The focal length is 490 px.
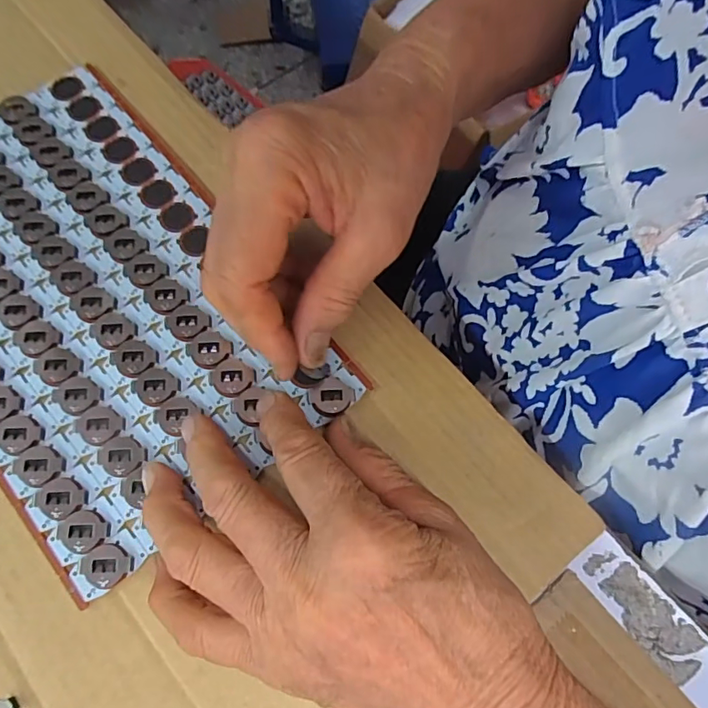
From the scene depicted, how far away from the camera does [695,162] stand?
19.5 centimetres

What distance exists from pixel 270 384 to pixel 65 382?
93mm

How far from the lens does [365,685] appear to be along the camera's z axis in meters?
0.142

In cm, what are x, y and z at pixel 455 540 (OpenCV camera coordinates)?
(3.4, 6.4, 15.9)

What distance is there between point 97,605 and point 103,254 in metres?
0.167

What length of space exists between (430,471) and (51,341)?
186 mm

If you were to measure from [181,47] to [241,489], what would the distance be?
1624 mm

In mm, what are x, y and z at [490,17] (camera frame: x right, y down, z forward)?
(56, -138, 236)

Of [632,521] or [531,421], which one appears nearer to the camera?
[632,521]

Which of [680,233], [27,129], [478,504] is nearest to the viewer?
[680,233]

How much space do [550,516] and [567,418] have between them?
0.049 meters

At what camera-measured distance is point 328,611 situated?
13.5 centimetres

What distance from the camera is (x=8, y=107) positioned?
0.285 meters

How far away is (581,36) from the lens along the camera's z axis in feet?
0.789

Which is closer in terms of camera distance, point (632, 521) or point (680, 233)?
point (680, 233)

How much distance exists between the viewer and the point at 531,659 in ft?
0.474

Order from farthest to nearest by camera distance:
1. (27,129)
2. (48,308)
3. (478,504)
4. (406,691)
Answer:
(27,129), (48,308), (478,504), (406,691)

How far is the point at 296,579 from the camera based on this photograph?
0.465 ft

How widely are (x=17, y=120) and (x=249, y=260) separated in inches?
7.69

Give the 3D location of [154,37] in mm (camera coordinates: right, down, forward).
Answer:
(-548, -835, 1473)

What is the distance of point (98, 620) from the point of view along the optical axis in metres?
0.183

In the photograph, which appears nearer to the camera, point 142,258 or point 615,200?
point 615,200

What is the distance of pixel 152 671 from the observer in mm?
177
